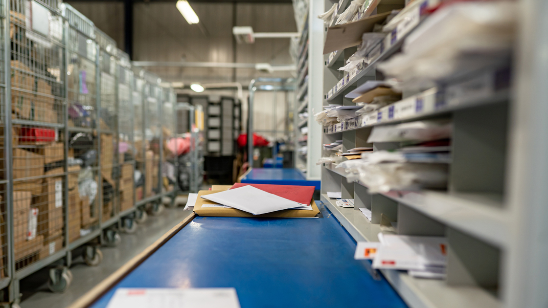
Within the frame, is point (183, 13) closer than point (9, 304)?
No

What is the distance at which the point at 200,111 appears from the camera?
612cm

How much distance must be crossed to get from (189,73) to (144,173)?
18.2 ft

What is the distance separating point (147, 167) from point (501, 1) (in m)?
4.42

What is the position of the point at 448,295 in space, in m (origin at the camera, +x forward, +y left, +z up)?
(0.50, -0.30, -0.25)

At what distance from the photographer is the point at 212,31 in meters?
8.55

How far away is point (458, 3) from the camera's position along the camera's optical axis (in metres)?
0.38

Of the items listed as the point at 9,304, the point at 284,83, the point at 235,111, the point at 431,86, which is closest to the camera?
the point at 431,86

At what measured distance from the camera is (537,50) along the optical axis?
299mm

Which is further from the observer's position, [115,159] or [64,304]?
[115,159]

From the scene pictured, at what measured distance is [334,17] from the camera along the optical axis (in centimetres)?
133

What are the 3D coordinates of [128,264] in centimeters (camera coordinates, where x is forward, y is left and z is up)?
(64, 32, -25)

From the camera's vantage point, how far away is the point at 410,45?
1.59 ft

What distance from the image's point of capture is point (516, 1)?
0.33 m

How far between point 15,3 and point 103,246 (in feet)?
7.64

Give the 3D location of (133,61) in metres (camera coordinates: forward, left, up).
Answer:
(8.37, 4.07, 2.69)

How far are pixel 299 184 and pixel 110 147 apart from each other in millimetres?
2216

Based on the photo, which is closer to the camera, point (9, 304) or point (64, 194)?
point (9, 304)

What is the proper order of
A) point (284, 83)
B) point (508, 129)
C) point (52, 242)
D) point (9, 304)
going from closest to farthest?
point (508, 129), point (9, 304), point (52, 242), point (284, 83)

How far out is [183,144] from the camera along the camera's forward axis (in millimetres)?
5461

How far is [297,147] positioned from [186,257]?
3.25m

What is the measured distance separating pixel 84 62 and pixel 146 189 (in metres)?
2.03

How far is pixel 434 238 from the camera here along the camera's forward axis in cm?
71
